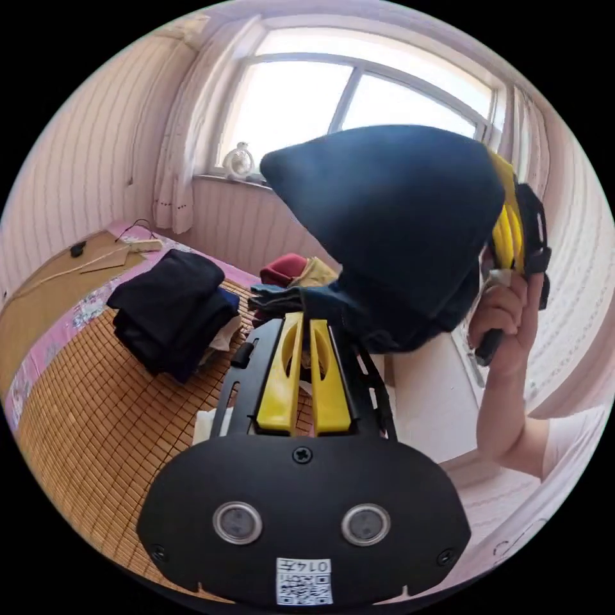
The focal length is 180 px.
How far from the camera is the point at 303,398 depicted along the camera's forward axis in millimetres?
425

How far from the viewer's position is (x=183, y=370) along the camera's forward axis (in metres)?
0.37
